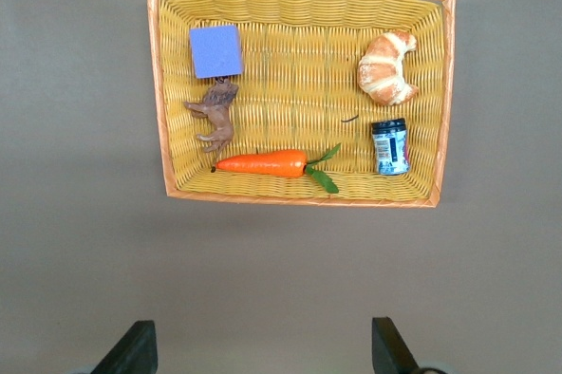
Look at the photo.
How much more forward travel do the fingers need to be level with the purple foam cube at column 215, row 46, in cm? Close to 34.0 centimeters.
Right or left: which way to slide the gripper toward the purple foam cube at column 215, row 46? Pretty sure it's left.
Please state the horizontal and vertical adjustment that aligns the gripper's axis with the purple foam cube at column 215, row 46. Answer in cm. Go 8.4 centimeters left and 21.0 centimeters up.
